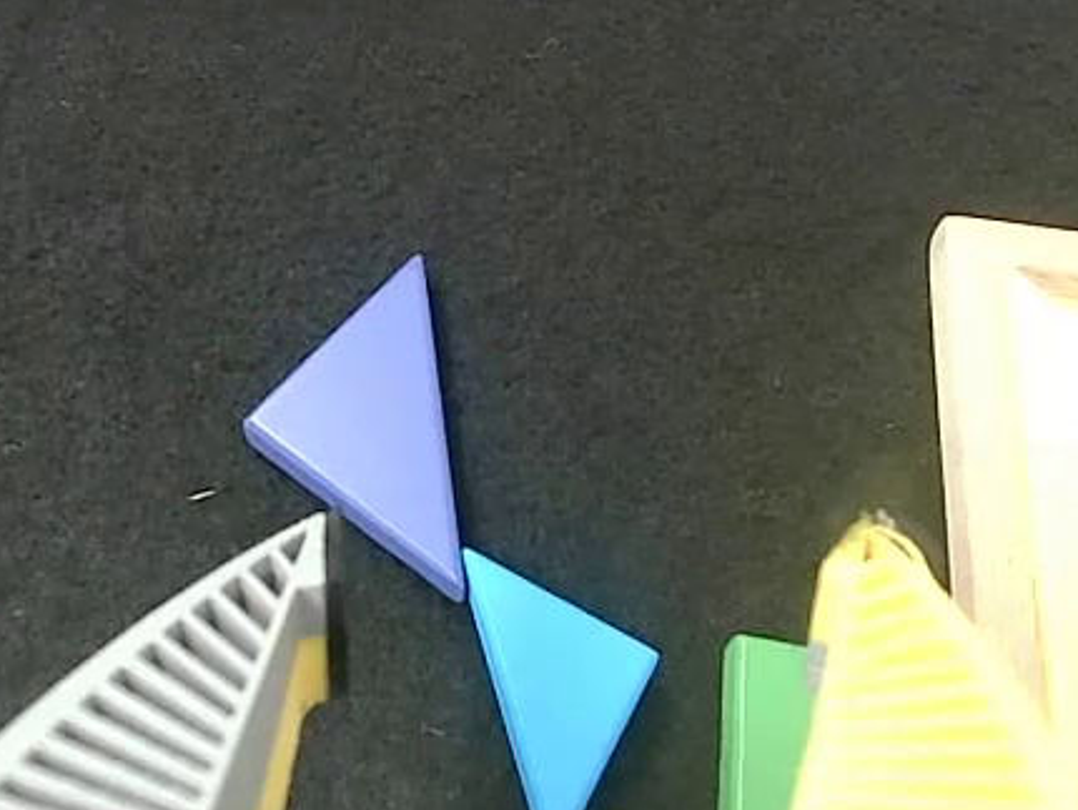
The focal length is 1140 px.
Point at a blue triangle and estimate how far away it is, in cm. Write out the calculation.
Location: (560, 685)
Endpoints: (499, 712), (655, 666)
Span in the image = sqrt((655 - 499)^2 + (712 - 666)^2) = 163 px
Real span: about 2.5 cm
Depth = focal length * real span / span in the image = 1140 * 2.5 / 163 = 17.5 cm
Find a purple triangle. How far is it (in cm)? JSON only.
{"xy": [367, 425], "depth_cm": 19.5}
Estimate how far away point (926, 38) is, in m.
0.245
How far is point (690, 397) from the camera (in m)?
0.204
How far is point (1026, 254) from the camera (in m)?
0.207
